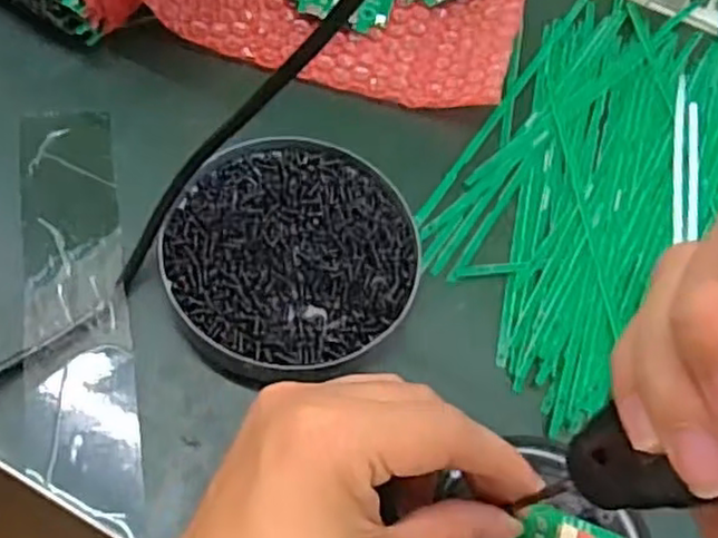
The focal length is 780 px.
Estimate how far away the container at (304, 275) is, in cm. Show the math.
Edge pixels: (156, 258), (421, 258)
True span ≈ 11.9 cm
Span in pixels = 421 - 156 = 265 px
Distance from the camera = focal length × true span / span in pixels = 780 × 11.9 / 265 = 35.0 cm
